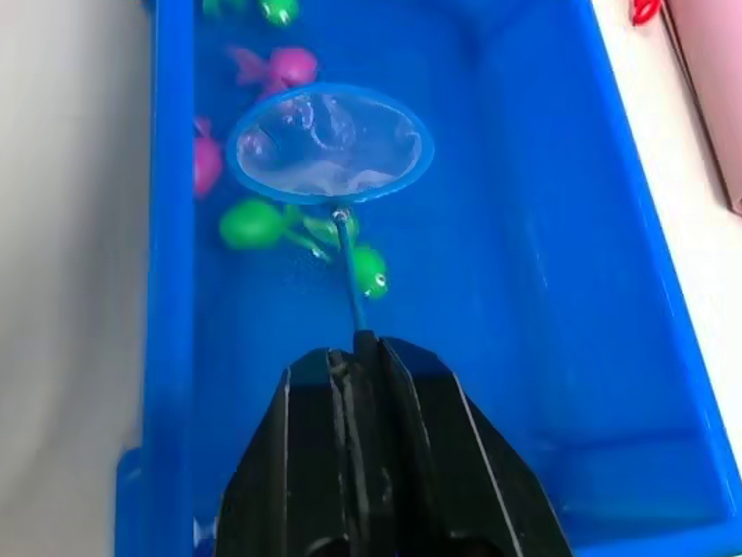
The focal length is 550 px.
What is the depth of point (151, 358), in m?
0.117
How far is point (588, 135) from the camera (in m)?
0.218
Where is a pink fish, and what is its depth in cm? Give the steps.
Pixel: (290, 66)
Edge pixels: (238, 72), (316, 72)
Span in the image = 316 - 238 = 78 px
Physical span ~ 3.1 cm
Distance = focal length * physical span / span in the image = 550 * 3.1 / 78 = 21.9 cm
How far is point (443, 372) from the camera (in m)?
0.074
